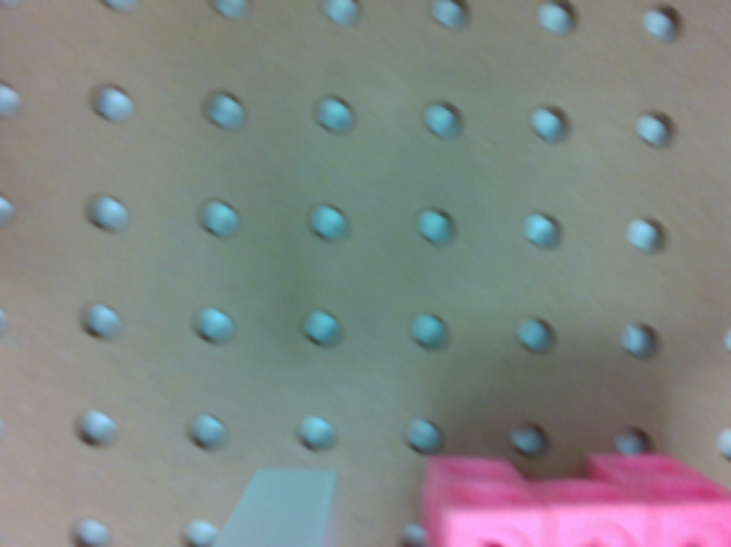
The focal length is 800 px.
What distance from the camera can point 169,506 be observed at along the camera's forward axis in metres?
0.19

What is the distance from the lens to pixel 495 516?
0.494 feet

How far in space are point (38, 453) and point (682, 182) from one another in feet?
0.53

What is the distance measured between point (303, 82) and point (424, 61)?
2.8cm

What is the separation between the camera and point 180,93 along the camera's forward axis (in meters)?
0.19

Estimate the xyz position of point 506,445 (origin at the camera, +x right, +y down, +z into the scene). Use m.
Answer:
(0.033, 0.041, 0.190)

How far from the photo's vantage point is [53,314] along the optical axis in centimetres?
18.7

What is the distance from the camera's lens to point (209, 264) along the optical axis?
0.19 m

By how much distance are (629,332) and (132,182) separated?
122mm

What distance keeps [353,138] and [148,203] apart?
0.05 metres

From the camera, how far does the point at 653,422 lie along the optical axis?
0.629 feet

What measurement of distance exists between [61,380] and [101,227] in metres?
0.04

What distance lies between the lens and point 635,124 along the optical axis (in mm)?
190

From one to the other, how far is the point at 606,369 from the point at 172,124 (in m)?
0.12

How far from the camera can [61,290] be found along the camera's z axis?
18.7 centimetres

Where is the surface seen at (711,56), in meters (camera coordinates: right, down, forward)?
(0.081, -0.051, 0.191)

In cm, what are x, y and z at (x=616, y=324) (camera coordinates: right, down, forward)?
(6.0, 1.2, 19.1)

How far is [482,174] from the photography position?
0.620ft
